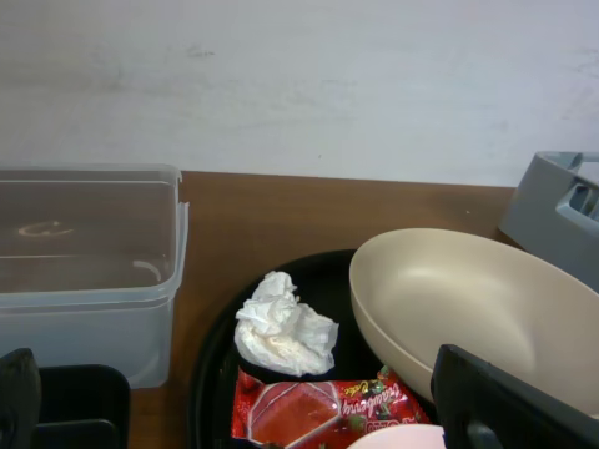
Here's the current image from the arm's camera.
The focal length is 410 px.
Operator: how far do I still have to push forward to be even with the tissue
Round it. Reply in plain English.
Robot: To be level with the tissue, the gripper must still advance 16 cm.
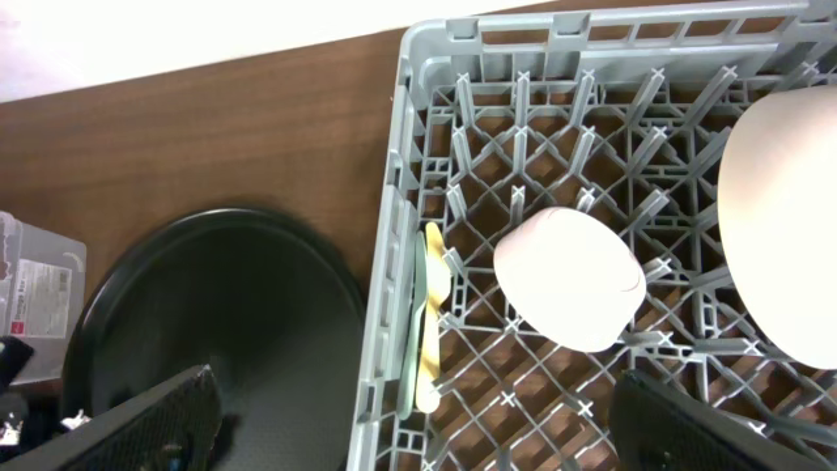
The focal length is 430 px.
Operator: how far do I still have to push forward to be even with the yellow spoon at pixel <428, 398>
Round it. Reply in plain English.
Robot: To be level with the yellow spoon, the gripper must still advance 21 cm.
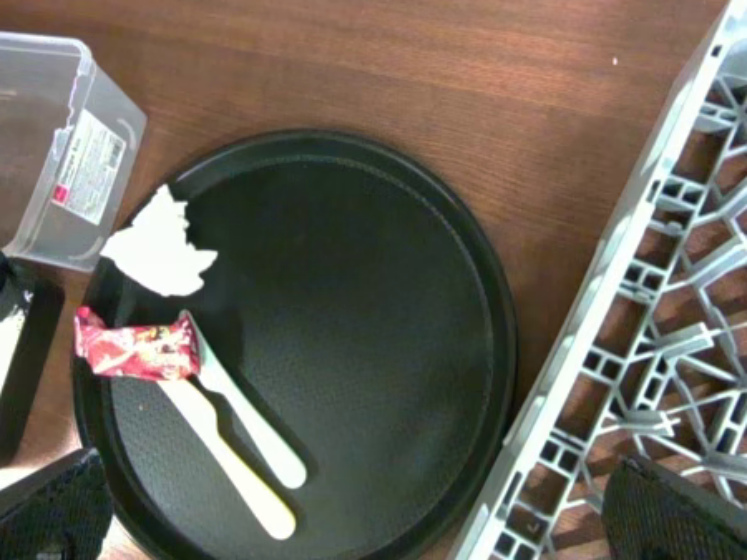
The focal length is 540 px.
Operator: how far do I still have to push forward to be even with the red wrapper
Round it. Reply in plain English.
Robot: To be level with the red wrapper, the gripper must still advance 29 cm.
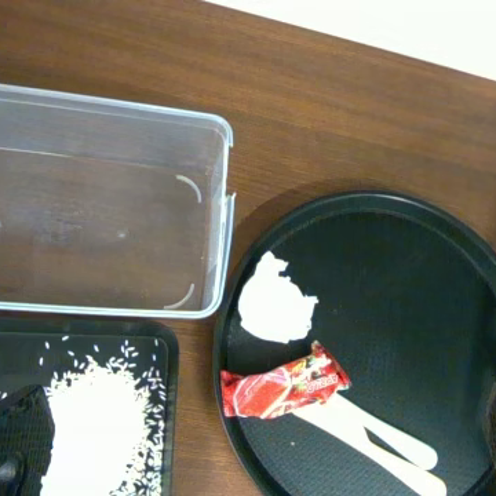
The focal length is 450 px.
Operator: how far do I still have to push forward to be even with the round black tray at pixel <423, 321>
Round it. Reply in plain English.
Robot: To be level with the round black tray at pixel <423, 321>, the gripper must still advance 34 cm.
